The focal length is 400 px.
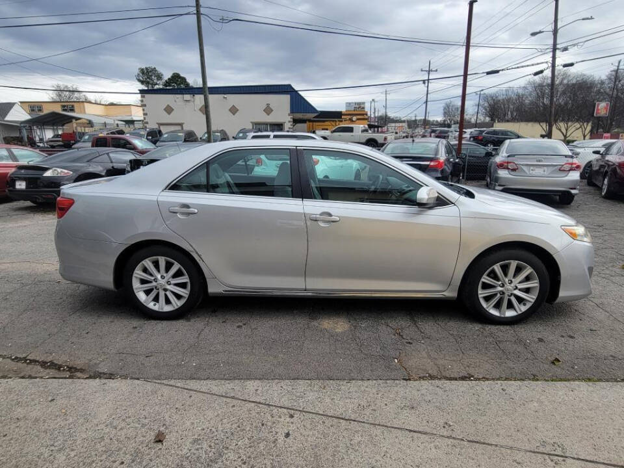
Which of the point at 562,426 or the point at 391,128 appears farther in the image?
the point at 391,128

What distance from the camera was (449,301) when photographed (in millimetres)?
4062

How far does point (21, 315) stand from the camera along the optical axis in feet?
12.5

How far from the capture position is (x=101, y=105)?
77188 mm

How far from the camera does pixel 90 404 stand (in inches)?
99.5

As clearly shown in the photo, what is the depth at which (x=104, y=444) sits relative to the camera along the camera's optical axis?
2.21m

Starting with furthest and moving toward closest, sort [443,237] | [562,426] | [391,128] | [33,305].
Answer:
[391,128], [33,305], [443,237], [562,426]

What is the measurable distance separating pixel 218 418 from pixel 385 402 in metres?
1.05

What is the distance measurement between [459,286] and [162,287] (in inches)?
105

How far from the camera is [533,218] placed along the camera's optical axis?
3430mm

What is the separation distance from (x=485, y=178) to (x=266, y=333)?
12.1 meters

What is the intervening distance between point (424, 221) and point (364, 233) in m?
0.52

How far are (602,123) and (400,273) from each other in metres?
56.1

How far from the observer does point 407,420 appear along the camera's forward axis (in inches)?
94.3

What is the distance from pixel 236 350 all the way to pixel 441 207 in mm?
2084

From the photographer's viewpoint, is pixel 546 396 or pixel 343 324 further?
pixel 343 324

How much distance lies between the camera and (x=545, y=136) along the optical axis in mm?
38281

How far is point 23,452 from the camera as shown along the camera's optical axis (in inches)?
84.6

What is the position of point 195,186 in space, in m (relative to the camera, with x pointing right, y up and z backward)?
(-1.05, 0.42, -3.57)

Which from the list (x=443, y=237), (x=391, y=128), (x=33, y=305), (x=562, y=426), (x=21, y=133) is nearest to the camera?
(x=562, y=426)

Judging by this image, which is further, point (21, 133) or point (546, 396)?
point (21, 133)

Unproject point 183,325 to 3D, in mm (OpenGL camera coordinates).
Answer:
(-1159, -830, -3578)

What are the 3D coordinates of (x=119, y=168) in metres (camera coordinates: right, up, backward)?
(-4.79, 1.64, -9.86)
